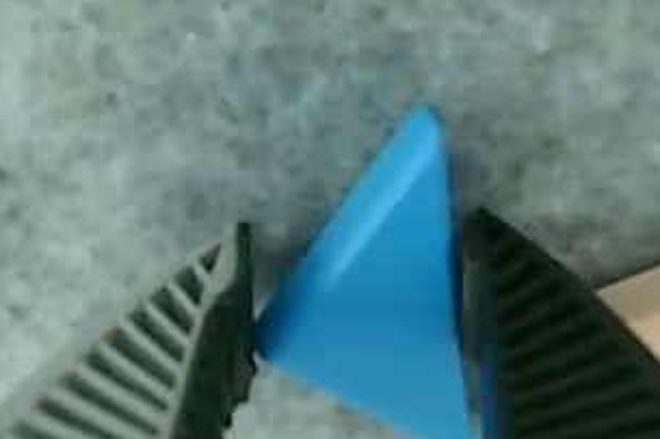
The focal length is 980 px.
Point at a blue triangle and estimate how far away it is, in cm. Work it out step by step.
Location: (379, 299)
Opposite edges: (271, 298), (455, 282)
Apparent size = √((455 - 271)² + (298 - 282)²) = 185 px
Physical size ≈ 2.1 cm
Distance from the camera = focal length × physical size / apparent size = 980 × 2.1 / 185 = 11.1 cm
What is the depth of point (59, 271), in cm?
11.6
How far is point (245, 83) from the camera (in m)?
0.109
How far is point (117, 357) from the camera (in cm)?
9.6
